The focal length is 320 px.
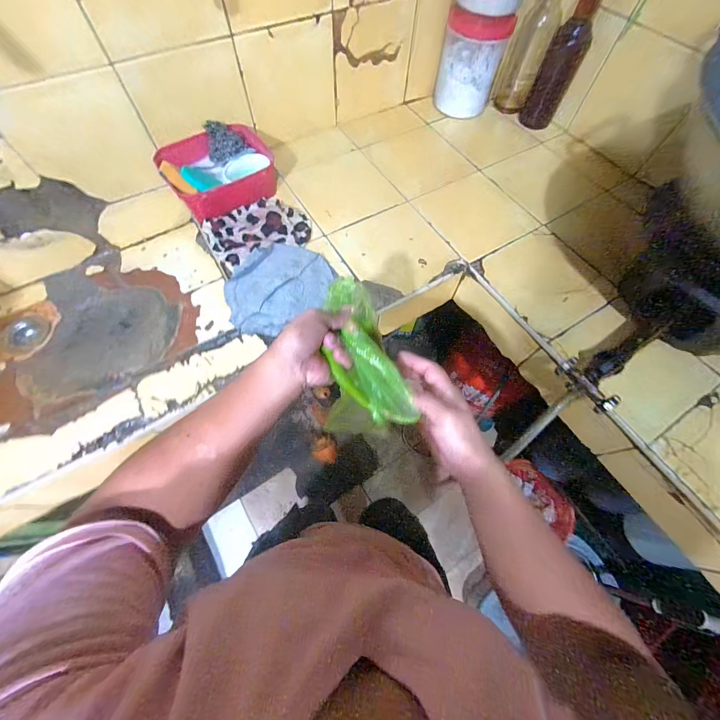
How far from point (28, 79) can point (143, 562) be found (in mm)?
691

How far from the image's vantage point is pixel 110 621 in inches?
6.56

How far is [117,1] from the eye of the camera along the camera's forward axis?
0.445 metres

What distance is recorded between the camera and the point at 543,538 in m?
0.288

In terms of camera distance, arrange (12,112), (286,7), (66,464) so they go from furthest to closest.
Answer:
1. (286,7)
2. (12,112)
3. (66,464)

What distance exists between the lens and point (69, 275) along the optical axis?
68.3 cm

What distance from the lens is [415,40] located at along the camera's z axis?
0.703 meters

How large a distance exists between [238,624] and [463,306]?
63.3cm

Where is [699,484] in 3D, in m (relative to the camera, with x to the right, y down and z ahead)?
(0.470, 0.171, 0.439)

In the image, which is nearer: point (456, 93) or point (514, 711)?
point (514, 711)

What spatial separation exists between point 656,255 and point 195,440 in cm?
67.9

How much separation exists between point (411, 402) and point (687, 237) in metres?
0.481

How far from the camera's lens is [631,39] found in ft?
1.998

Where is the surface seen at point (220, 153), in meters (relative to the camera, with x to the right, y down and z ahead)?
(-0.281, -0.417, 0.634)

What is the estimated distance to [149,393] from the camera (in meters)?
0.474

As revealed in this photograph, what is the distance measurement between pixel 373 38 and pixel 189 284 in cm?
64.1

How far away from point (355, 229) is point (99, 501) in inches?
22.34

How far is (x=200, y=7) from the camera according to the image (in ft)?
1.614

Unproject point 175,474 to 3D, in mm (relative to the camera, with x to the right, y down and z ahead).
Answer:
(-155, 96, 265)

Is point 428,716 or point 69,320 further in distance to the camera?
point 69,320

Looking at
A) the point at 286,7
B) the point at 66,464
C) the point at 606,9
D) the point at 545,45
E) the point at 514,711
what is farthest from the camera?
the point at 545,45

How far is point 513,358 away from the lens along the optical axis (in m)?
0.628

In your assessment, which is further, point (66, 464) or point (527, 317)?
point (527, 317)
